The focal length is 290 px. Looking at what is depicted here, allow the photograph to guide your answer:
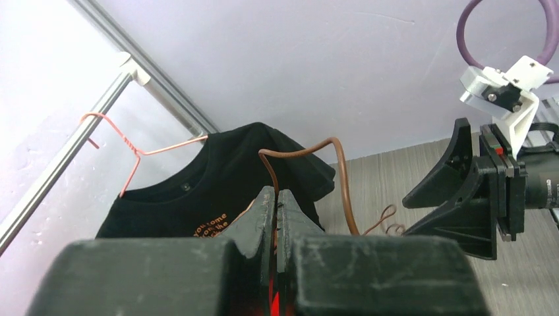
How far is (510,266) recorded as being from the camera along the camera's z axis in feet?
1.59

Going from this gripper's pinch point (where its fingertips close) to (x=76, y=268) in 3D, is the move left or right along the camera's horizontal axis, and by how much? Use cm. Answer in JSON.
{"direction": "left", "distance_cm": 2.1}

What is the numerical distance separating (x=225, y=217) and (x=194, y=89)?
1.259ft

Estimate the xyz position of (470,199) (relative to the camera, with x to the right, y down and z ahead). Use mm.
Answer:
(162, 33, 239)

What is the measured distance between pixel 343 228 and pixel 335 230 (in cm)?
2.1

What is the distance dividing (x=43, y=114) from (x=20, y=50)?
12.3cm

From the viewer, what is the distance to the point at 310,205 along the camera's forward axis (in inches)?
24.85

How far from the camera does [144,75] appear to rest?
0.53 meters

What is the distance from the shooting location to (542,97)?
617 millimetres

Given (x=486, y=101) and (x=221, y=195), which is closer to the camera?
(x=486, y=101)

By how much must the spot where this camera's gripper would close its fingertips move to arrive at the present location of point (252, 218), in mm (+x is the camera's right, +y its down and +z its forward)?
(-7, 3, -48)

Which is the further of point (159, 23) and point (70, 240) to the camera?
point (159, 23)

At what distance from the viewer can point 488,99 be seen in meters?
0.22

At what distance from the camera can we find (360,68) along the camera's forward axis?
641mm

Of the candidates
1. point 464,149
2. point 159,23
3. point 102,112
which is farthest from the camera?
point 159,23

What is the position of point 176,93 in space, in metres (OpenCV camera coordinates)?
(-0.282, -0.183, 0.777)

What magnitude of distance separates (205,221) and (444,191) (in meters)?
0.43

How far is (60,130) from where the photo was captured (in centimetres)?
54.1

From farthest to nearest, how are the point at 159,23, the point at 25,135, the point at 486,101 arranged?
the point at 159,23 > the point at 25,135 > the point at 486,101

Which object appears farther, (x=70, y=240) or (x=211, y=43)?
(x=211, y=43)

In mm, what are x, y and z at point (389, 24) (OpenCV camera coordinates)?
(217, -269, 559)

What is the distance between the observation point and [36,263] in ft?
1.53

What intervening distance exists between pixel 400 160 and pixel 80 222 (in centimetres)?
73.3

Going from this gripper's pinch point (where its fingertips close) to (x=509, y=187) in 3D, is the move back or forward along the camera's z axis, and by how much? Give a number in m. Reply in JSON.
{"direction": "forward", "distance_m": 0.080}

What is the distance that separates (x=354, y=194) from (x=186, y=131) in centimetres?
49.4

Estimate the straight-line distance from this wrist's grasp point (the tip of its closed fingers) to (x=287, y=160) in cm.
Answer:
38.6

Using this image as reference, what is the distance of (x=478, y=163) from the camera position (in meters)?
0.23
